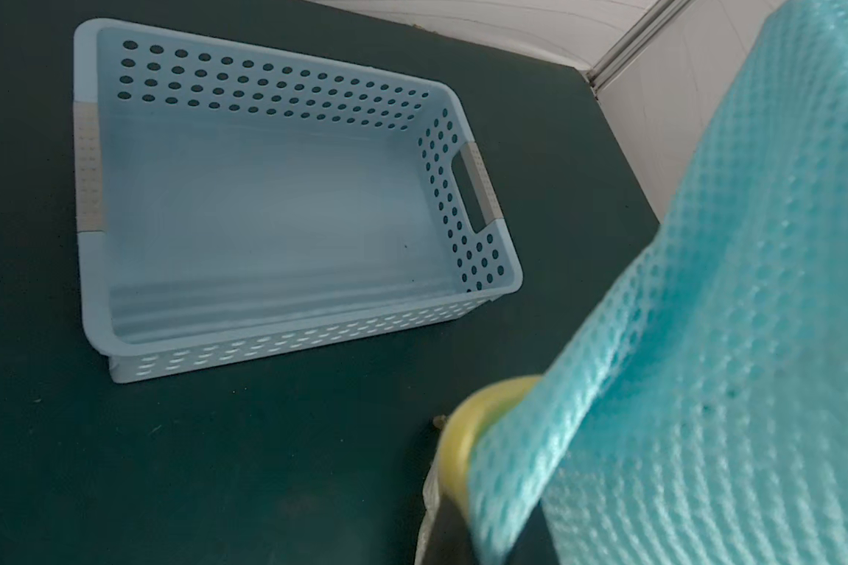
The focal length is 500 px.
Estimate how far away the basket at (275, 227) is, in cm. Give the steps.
Physical size ≈ 30.0 cm
Opposite edges: (77, 207), (470, 133)
Apparent size = sqrt((470 - 77)^2 + (207 - 133)^2) = 400 px
Depth = focal length * physical size / apparent size = 500 * 30.0 / 400 = 37.5 cm
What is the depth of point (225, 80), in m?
0.382
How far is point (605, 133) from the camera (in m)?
0.823
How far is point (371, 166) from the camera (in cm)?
48.7
